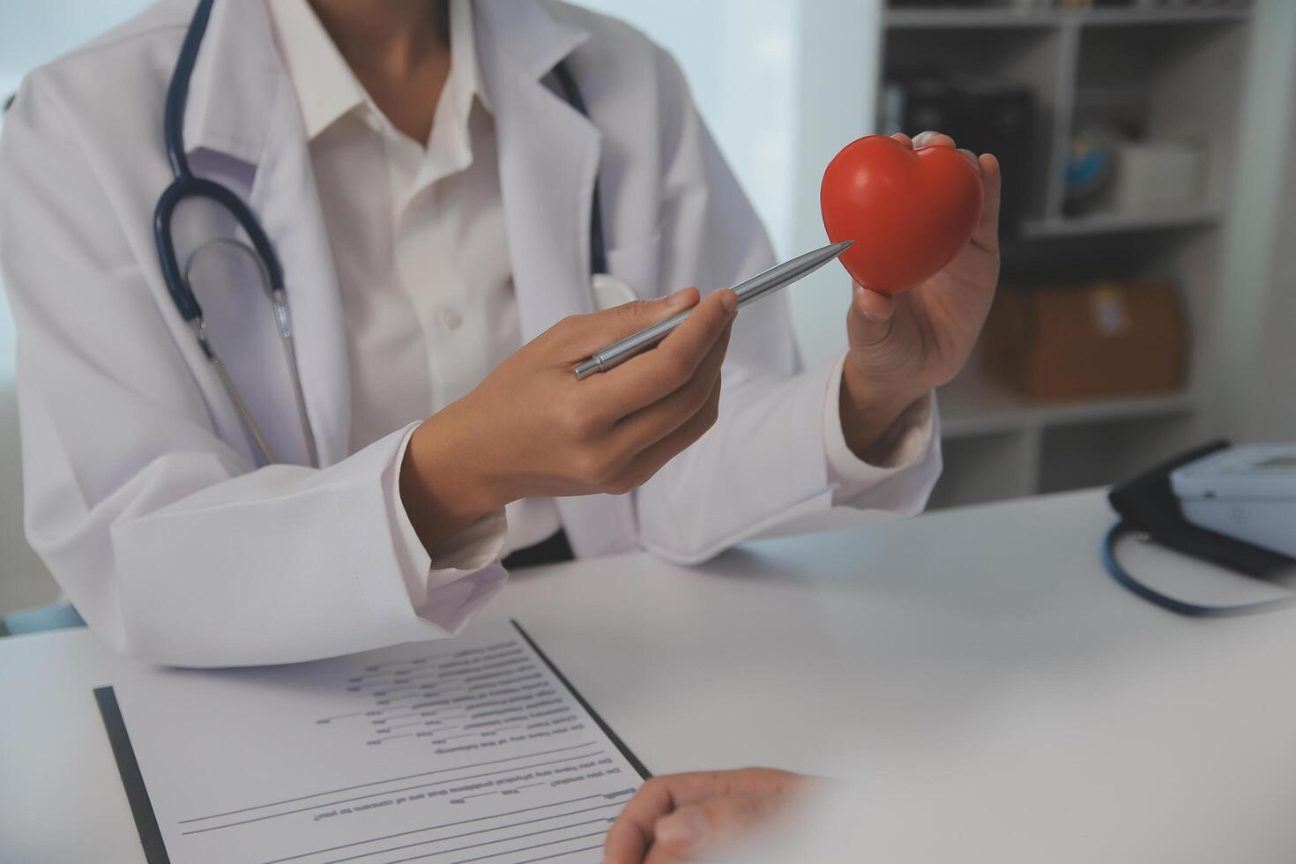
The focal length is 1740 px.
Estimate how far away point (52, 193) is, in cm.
94.8
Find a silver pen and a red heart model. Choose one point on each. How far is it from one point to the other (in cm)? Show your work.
Silver pen: pixel (743, 300), depth ≈ 77.6 cm
Red heart model: pixel (898, 210), depth ≈ 83.8 cm
Offset in the image plane ≈ 9.2 cm
Depth offset = 83.8 - 77.6 = 6.2 cm
Total distance = sqrt(offset in the image plane^2 + depth offset^2) = sqrt(9.2^2 + 6.2^2) = 11.1 cm
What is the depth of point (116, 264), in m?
0.953
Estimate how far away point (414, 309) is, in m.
1.051
